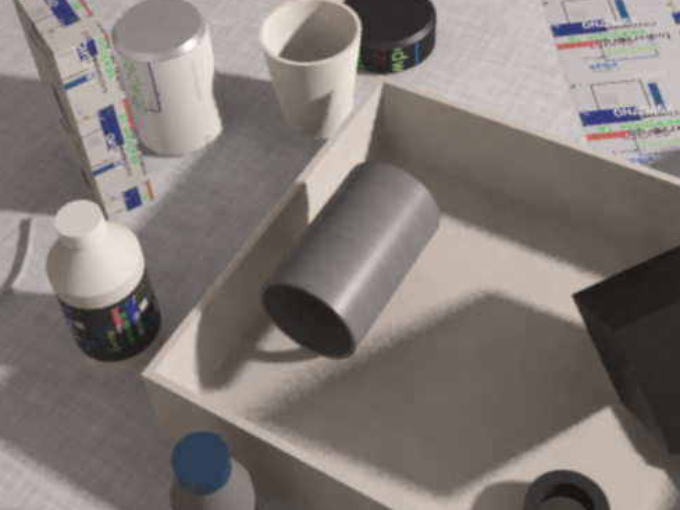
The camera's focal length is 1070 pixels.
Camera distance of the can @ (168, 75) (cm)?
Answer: 79.3 centimeters.
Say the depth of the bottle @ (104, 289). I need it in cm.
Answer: 66.8 centimeters.
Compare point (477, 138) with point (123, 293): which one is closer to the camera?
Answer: Point (123, 293).
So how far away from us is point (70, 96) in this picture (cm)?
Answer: 72.1 centimeters.
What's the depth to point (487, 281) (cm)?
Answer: 77.0 centimeters.
